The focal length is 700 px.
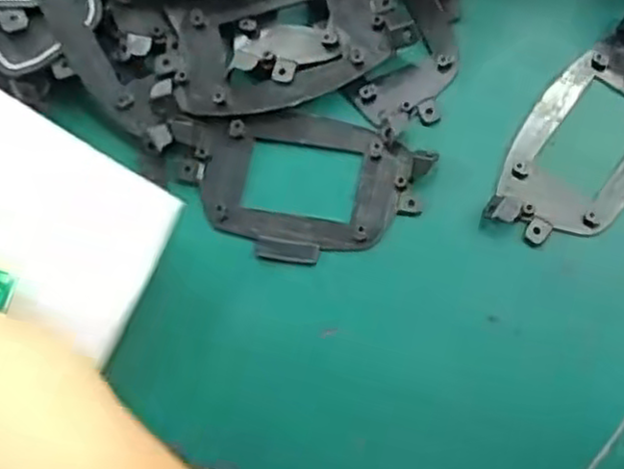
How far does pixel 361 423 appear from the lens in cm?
31.4

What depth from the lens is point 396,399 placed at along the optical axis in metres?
0.31

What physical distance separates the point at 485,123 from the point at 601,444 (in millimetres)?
159

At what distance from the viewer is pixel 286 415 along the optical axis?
322mm

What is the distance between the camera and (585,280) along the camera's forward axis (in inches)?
12.02

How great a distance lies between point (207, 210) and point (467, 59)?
0.15 meters

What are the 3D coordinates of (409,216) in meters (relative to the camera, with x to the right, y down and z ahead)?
(0.047, -0.008, 0.329)

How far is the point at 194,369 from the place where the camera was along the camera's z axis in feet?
1.10

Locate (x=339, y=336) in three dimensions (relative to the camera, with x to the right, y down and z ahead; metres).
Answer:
(0.015, 0.047, 0.325)

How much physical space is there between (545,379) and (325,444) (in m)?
0.10

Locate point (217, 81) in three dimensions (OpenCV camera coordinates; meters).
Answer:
(-0.041, -0.072, 0.351)

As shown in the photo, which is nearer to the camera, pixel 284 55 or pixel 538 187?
pixel 538 187

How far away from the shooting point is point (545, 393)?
30.0 cm

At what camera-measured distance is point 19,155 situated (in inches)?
13.97

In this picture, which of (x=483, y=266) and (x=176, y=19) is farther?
(x=176, y=19)

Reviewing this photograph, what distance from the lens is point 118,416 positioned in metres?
0.24

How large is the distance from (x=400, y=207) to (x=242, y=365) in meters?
0.10

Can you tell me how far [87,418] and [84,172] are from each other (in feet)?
0.47

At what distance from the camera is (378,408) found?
1.032 feet

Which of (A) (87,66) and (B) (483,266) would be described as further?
(A) (87,66)

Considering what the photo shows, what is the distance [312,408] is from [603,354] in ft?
0.44
